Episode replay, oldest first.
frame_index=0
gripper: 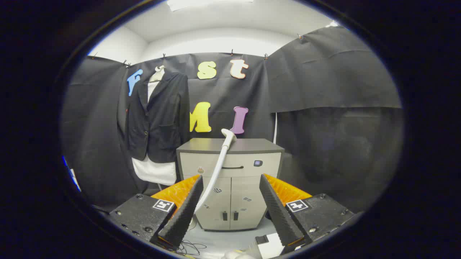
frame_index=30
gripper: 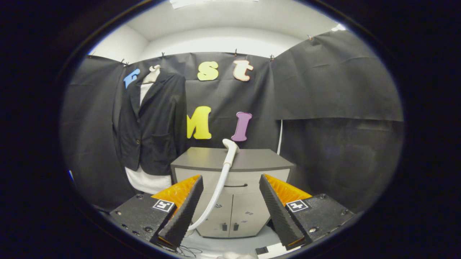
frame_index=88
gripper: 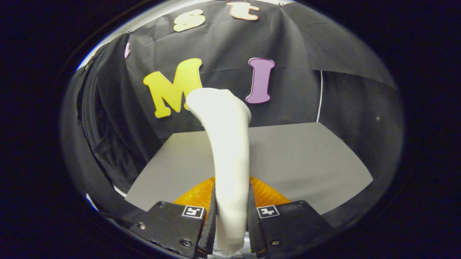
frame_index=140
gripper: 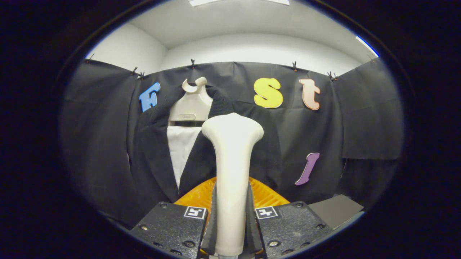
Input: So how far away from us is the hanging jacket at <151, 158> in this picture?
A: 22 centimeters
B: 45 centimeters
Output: A: 22 centimeters
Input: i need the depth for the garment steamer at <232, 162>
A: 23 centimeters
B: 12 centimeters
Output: B: 12 centimeters
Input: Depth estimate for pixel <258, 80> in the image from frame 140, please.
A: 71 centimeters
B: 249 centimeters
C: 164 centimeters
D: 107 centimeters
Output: A: 71 centimeters
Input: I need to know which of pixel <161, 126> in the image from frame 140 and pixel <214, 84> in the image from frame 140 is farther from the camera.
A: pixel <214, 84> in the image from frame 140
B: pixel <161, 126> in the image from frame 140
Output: A: pixel <214, 84> in the image from frame 140
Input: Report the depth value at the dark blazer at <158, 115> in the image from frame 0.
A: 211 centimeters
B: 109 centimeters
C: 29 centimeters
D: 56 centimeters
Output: D: 56 centimeters
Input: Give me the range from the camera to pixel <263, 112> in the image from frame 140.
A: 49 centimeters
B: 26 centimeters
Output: B: 26 centimeters
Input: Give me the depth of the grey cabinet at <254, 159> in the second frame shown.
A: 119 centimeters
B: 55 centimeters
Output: B: 55 centimeters
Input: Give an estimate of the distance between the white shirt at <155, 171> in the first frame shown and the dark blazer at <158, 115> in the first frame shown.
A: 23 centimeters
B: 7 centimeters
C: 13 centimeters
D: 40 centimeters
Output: D: 40 centimeters
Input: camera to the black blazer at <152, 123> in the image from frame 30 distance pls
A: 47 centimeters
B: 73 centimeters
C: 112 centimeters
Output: A: 47 centimeters
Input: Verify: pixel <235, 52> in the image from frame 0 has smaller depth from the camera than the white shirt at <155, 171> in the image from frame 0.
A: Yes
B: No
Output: B: No
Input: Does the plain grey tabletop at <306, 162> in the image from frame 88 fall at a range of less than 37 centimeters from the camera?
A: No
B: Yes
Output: B: Yes
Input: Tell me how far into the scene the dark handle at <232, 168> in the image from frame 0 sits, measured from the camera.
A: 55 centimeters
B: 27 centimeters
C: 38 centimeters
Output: A: 55 centimeters
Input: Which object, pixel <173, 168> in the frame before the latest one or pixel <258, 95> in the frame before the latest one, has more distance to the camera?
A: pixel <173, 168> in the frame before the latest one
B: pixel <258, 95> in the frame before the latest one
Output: B: pixel <258, 95> in the frame before the latest one
